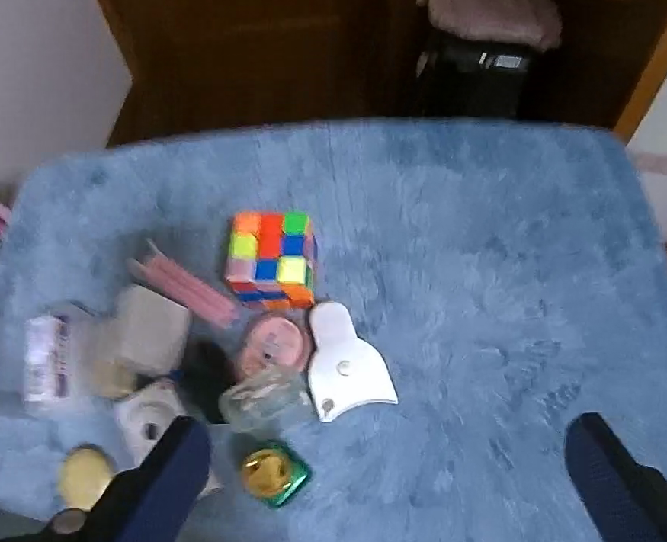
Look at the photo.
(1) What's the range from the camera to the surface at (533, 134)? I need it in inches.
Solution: approx. 15.9 in
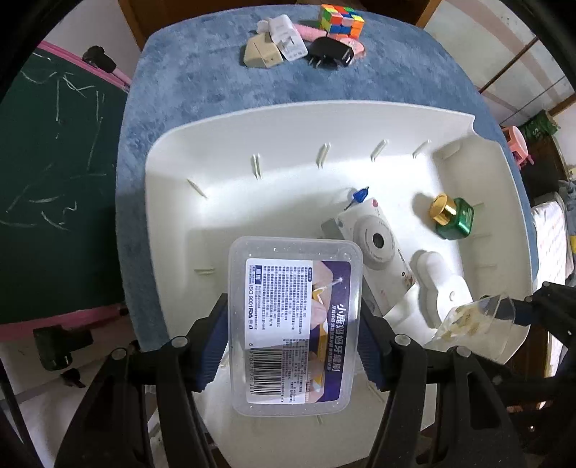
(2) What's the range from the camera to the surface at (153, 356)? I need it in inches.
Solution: approx. 2.6 in
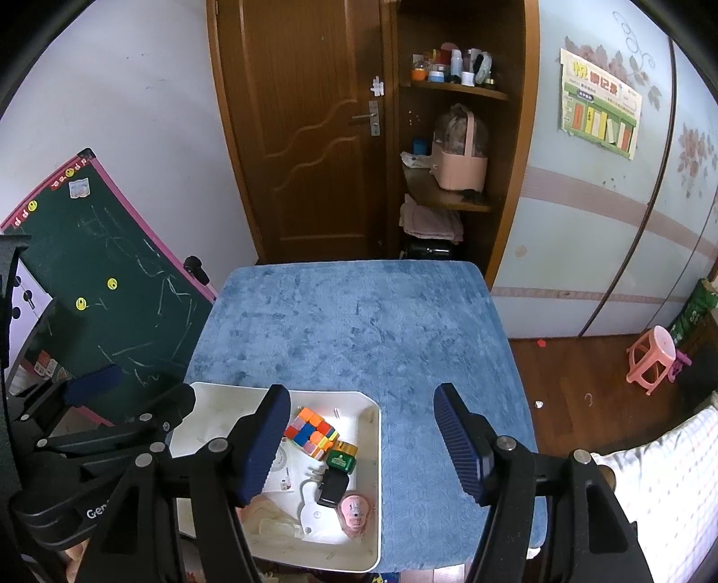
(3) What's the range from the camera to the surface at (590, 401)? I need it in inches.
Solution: approx. 39.4 in
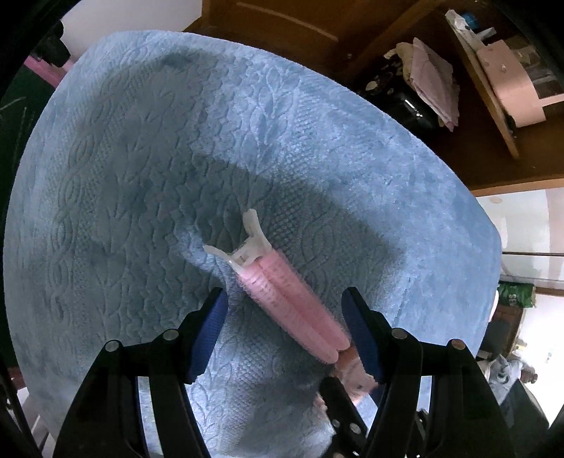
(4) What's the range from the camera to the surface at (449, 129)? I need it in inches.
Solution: approx. 21.0 in
